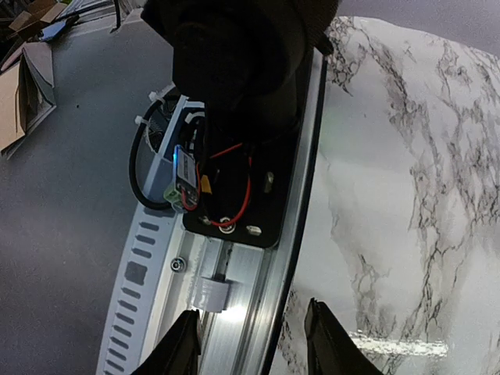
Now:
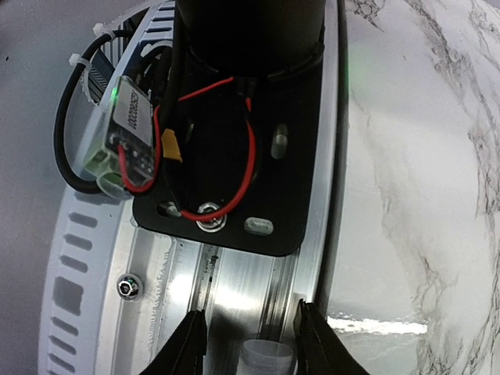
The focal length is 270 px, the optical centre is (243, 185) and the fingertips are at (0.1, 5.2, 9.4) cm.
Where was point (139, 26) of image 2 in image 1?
[181, 95]
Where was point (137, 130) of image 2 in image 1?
[189, 179]
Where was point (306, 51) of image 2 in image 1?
[285, 126]
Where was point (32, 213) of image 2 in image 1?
[111, 222]
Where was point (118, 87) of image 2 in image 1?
[176, 153]
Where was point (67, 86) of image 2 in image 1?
[135, 139]
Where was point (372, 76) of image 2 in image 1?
[336, 134]
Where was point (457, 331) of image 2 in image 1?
[390, 310]
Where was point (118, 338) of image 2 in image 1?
[167, 297]
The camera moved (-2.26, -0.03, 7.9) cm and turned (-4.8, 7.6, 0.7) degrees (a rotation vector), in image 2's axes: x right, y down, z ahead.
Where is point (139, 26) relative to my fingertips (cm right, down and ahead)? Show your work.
In image 1: (181, 95)
Lens distortion: too large to triangulate
Depth ≈ 14.9 cm
Right of the camera ≈ -7.0 cm
Down from the camera ≈ -10.6 cm
Offset = (right, down, depth) - fingertips = (-7.0, -10.6, 14.9) - (0.1, 5.2, 9.4) = (-7.1, -15.8, 5.5) cm
Would the fingertips close on that exact spot? no
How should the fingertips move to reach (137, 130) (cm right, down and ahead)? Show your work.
In image 1: (189, 179)
Lens distortion: small
Without the rotation = (189, 179) rotated by (4.8, -7.6, -0.7) degrees = (150, 157)
Disparity in y = 157 - 130 = 27 px
Pixels from centre = 157 - 185 = -28 px
Depth = (focal length * move down - pixels from centre * move ahead) / disparity = (270 * (-0.03) - (-28) * 7.9) / 27 = (-8.1 - (-221.2)) / 27 = 213.1 / 27 = 7.9 cm
Right of the camera ≈ -3.3 cm
Down from the camera ≈ -1.7 cm
Offset = (right, down, depth) - fingertips = (-3.3, -1.7, 7.9) - (0.1, 5.2, 9.4) = (-3.4, -6.9, -1.5) cm
Would the fingertips close on that exact spot? no
